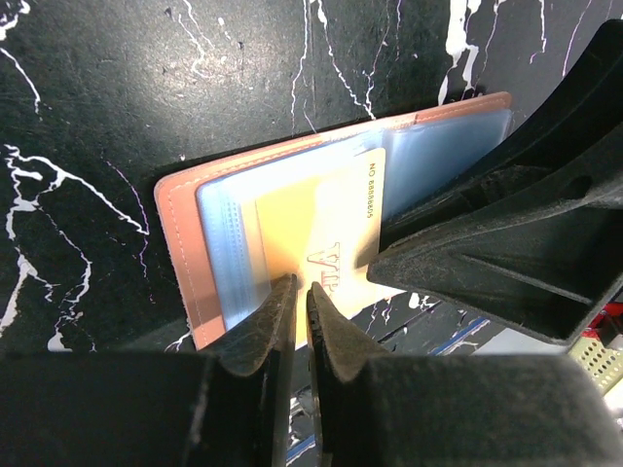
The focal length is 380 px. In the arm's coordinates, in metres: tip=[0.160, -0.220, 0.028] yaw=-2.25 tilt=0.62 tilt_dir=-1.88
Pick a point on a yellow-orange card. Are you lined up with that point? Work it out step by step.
Yellow-orange card: at (321, 221)
Where the gripper would land if lowered straight down: (281, 264)
Offset right in the picture ≈ 0.012 m
Offset up in the picture ≈ 0.023 m
Picture right, in the arm's axes = (cos(yaw), sin(yaw)) = (cos(-2.25), sin(-2.25)) = (-0.628, -0.778)
Picture up, in the arm's axes = (-sin(yaw), cos(yaw)) = (0.778, -0.628)
Move = offset right × picture right + offset up × picture up = 0.012 × (-0.628, -0.778) + 0.023 × (0.778, -0.628) = (0.010, -0.024) m
New position = tip + move = (0.160, -0.220) + (0.010, -0.024) = (0.170, -0.244) m
Length of the move = √(0.010² + (-0.024)²) = 0.026 m
Lined up (within 0.02 m)? 0.026 ≥ 0.02, so no
